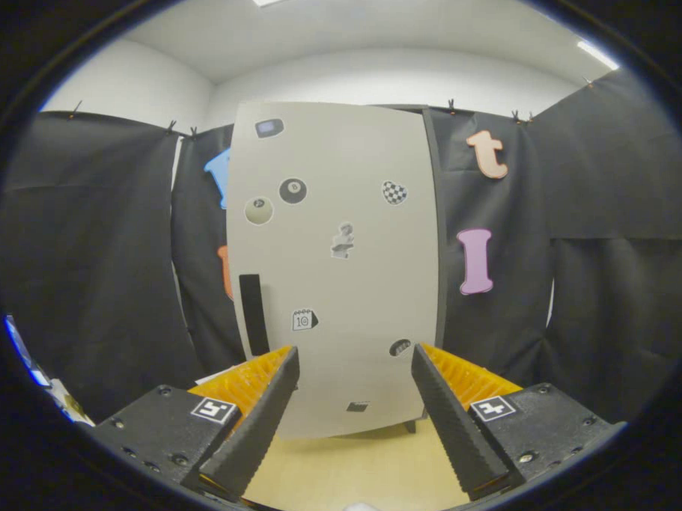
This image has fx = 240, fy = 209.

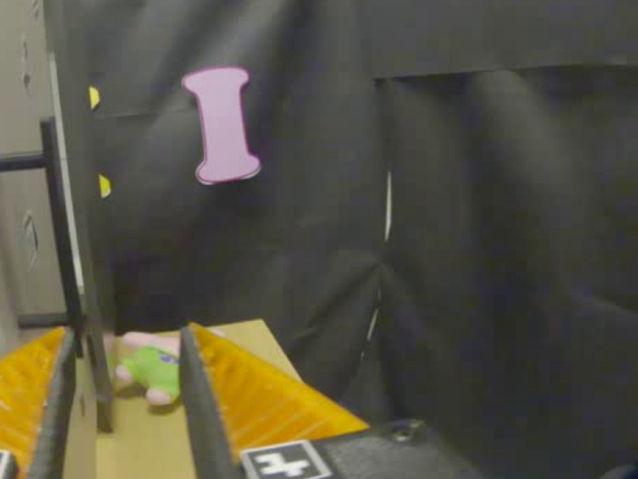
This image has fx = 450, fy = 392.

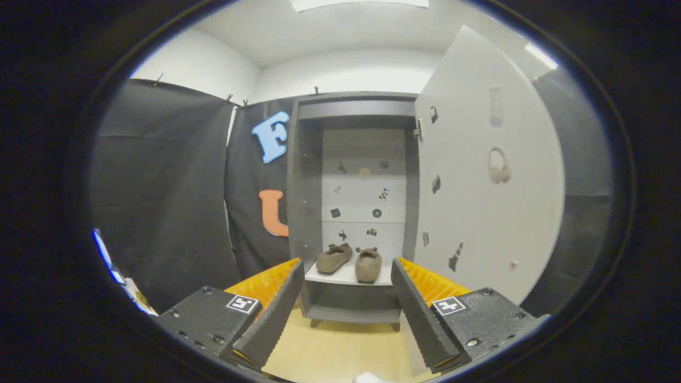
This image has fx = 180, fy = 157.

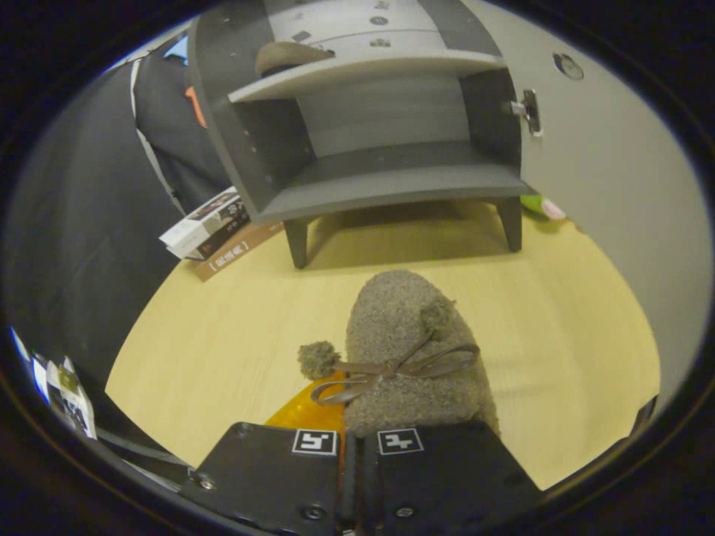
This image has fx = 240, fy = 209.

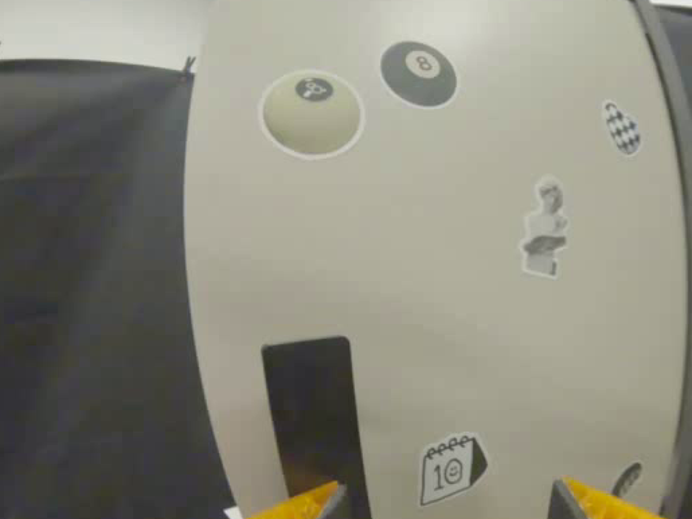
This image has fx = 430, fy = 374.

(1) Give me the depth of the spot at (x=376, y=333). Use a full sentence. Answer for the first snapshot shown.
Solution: The camera's distance to the spot at (x=376, y=333) comes out to 31.6 cm.
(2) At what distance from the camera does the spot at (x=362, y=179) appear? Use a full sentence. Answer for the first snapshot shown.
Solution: Looking through the camera, the spot at (x=362, y=179) is about 30.4 cm away.
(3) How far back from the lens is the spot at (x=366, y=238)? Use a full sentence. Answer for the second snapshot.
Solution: The spot at (x=366, y=238) lies at roughly 113.9 cm from the camera.
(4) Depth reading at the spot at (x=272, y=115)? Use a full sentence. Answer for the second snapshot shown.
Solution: As far as I can tell, the spot at (x=272, y=115) is 96.0 cm from the camera.
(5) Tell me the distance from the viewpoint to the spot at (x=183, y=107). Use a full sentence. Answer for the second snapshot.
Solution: The range from the camera to the spot at (x=183, y=107) is 87.8 cm.
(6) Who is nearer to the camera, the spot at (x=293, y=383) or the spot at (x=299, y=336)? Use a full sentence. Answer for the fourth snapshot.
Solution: Between the spot at (x=293, y=383) and the spot at (x=299, y=336), the one more in the foreground is the spot at (x=293, y=383).
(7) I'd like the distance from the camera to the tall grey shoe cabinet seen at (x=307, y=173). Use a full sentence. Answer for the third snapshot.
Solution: The distance from the camera to the tall grey shoe cabinet seen at (x=307, y=173) is 58.7 cm.
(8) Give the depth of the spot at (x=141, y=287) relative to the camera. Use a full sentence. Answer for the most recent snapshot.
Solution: The camera sees the spot at (x=141, y=287) at a depth of 100.7 cm.
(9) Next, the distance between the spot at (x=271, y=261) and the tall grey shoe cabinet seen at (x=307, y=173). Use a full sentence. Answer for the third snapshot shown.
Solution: Measured in 3D, the distance from the spot at (x=271, y=261) to the tall grey shoe cabinet seen at (x=307, y=173) is 69.0 cm.
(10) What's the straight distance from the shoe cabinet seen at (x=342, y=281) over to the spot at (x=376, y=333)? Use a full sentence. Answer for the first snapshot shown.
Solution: Going straight from the shoe cabinet seen at (x=342, y=281) to the spot at (x=376, y=333) covers 9.8 cm.
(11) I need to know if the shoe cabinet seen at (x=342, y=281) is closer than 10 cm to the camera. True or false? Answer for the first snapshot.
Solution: false
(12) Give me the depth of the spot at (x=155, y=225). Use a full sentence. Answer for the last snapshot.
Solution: Looking through the camera, the spot at (x=155, y=225) is about 105.2 cm away.
